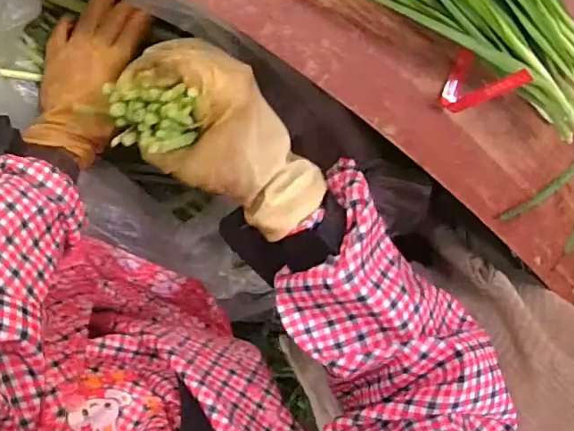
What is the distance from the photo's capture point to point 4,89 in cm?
44.1

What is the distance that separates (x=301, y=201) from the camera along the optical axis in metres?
0.375

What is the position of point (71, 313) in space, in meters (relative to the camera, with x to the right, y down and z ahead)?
(-0.186, 0.090, 0.454)

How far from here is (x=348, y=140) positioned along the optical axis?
49.4 centimetres

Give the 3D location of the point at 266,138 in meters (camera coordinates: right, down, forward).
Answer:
(-0.014, -0.051, 0.365)

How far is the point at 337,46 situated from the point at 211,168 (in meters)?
0.120

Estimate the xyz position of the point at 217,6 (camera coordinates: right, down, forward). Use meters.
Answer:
(-0.039, -0.133, 0.335)

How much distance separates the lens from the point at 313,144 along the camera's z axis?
1.670ft

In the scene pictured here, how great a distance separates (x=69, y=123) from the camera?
44.2cm

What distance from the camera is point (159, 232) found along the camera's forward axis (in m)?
0.593

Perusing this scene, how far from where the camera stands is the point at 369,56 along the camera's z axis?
37.1 centimetres

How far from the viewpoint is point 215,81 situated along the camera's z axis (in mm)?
331

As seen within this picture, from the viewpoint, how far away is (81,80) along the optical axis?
1.512 feet
